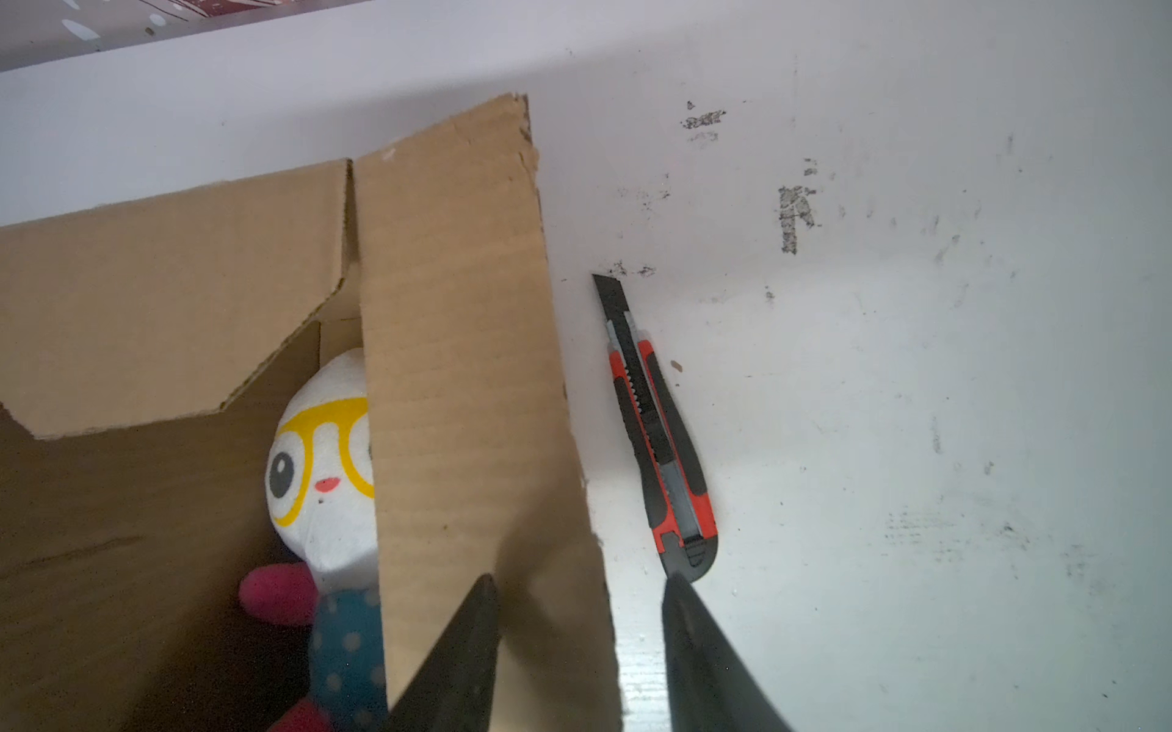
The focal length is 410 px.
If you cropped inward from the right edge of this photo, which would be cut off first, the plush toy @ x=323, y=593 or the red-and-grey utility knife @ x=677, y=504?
The red-and-grey utility knife.
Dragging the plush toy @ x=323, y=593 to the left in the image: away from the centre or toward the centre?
Away from the centre.
